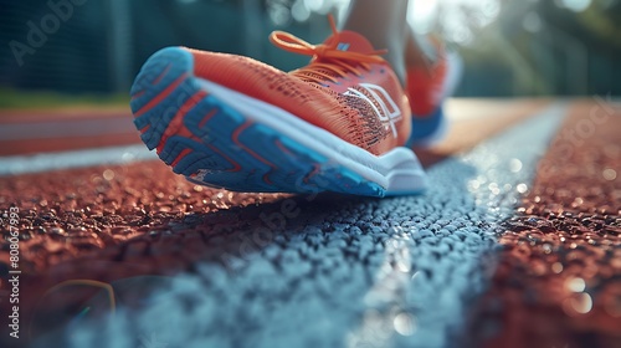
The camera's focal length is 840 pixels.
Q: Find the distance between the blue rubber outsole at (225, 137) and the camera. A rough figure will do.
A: ~64 centimetres
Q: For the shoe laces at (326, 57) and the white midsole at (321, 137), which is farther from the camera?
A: The shoe laces
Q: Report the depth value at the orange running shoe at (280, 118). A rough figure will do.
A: ~65 centimetres
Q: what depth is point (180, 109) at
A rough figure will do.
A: ~63 centimetres
